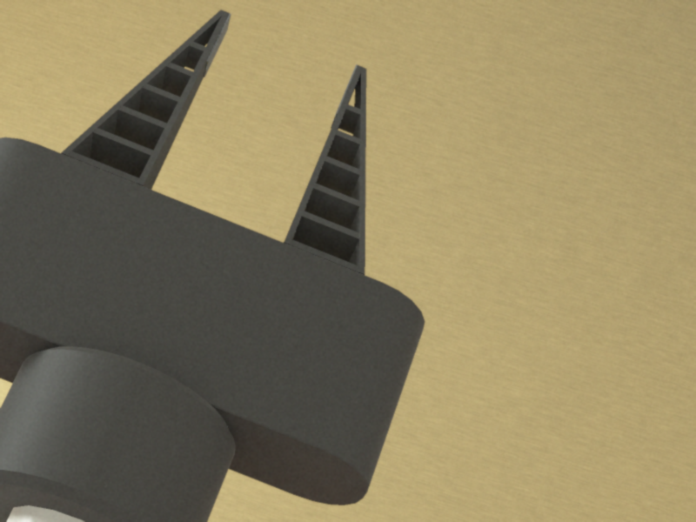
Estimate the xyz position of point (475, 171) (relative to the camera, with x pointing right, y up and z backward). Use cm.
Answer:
(14.8, 10.3, -171.4)

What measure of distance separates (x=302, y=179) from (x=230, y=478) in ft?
1.164

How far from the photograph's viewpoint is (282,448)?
18.32 inches

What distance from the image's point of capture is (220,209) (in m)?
1.678

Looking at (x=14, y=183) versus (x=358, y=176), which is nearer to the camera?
(x=14, y=183)

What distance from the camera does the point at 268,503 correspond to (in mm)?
1567

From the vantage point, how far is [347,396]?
46.6 cm

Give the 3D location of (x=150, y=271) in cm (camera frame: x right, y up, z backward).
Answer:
(-6.3, -0.3, -47.1)

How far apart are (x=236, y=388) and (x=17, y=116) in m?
1.306

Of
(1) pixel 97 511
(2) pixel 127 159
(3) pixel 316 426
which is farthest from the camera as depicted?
(2) pixel 127 159

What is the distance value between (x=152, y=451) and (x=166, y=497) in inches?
0.55

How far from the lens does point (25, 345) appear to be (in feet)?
1.518

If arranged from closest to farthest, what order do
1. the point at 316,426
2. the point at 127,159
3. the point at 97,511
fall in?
the point at 97,511 → the point at 316,426 → the point at 127,159

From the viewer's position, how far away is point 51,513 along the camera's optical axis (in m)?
0.434

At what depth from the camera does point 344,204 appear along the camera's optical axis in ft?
1.692

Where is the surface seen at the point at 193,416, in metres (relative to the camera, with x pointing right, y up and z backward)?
(-0.046, -0.047, -0.445)

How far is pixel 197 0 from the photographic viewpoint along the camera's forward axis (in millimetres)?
1768

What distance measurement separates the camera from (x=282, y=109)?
1.726 metres

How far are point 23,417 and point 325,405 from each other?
0.304 feet

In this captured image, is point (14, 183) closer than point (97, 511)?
No

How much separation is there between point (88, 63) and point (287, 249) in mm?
1297

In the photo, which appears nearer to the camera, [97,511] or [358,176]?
[97,511]

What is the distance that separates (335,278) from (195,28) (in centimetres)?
131.4
